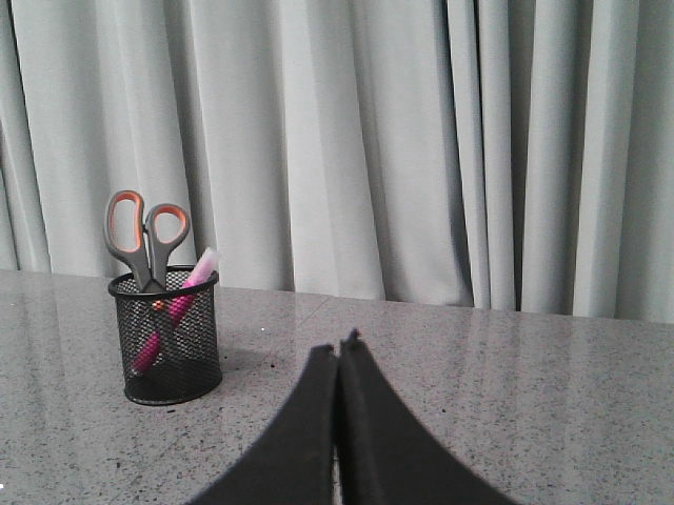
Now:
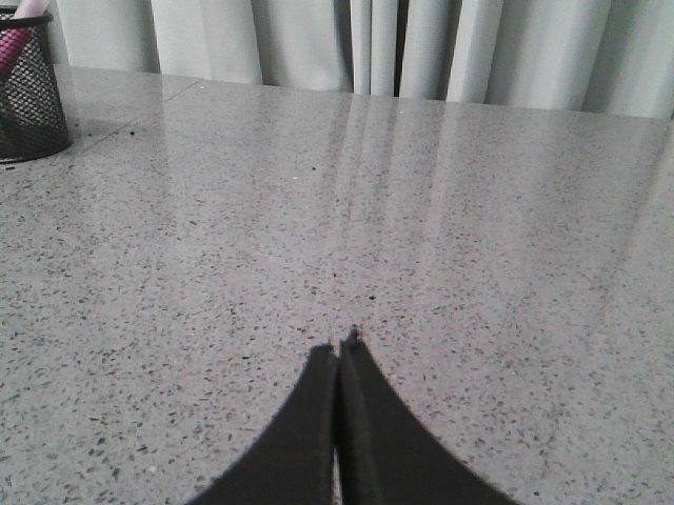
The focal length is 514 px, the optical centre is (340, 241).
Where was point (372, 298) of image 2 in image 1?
out of view
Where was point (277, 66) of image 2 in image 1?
[399, 281]
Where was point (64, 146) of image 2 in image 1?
[216, 383]
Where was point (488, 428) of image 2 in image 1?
out of view
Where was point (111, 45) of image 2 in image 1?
[255, 269]
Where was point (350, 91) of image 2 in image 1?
[470, 304]
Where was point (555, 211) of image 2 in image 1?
out of view
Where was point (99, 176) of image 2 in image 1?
[245, 420]
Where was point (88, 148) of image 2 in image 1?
[236, 386]
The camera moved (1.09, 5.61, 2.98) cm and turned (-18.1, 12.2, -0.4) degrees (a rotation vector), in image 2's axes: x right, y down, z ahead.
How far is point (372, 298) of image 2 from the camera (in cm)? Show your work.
In image 1: out of view, so can't triangulate
Depth ≈ 25.9 cm
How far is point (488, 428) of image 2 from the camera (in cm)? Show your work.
In image 1: out of view, so can't triangulate
Depth ≈ 19.1 cm
